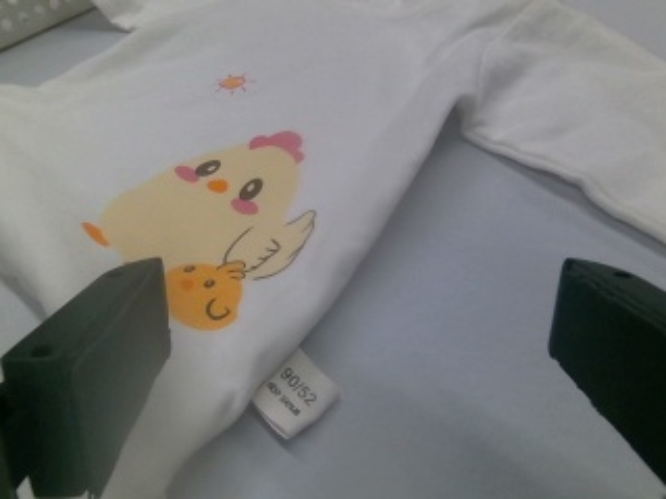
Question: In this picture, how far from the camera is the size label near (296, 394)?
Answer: around 14.4 centimetres

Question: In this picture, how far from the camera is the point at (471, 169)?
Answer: around 20.2 centimetres

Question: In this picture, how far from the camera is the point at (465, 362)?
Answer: around 14.5 centimetres

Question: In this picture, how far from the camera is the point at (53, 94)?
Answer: around 30.1 centimetres

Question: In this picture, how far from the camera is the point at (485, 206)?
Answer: around 18.6 centimetres

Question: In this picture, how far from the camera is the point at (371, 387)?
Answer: around 14.4 centimetres

